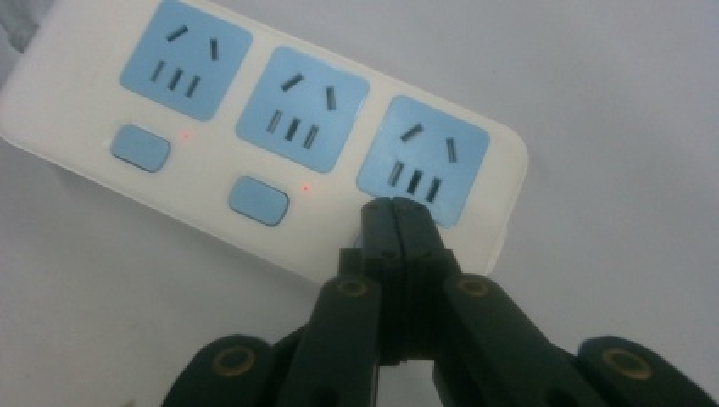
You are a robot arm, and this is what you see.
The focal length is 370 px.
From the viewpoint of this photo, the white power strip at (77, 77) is 120 mm away.
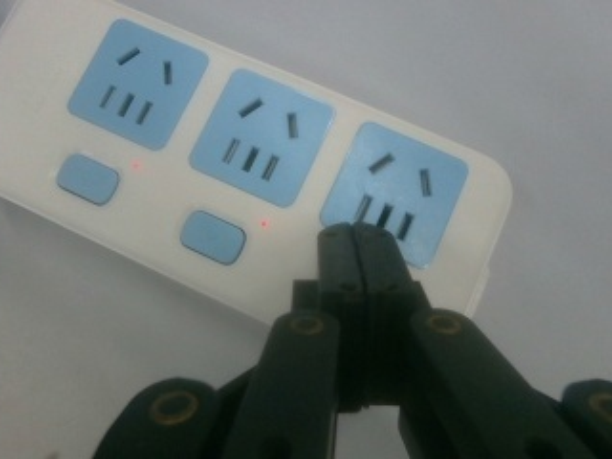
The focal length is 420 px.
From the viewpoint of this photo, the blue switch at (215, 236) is 121 mm away.
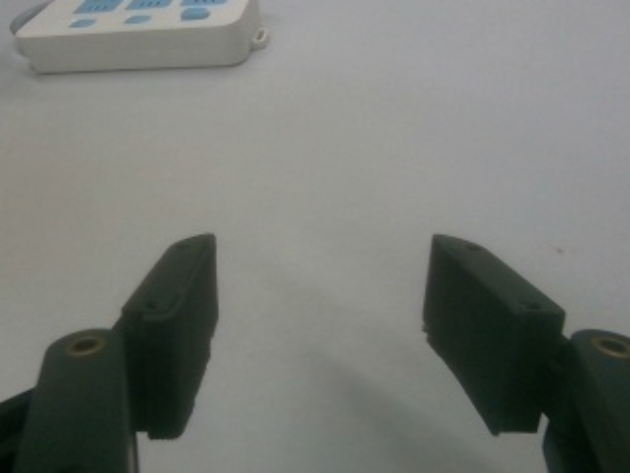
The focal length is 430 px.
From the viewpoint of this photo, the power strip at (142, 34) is 272 mm away.
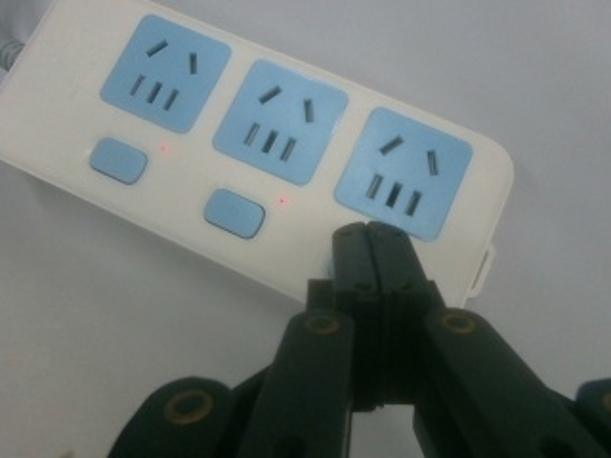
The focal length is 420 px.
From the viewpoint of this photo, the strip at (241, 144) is 133 mm away.
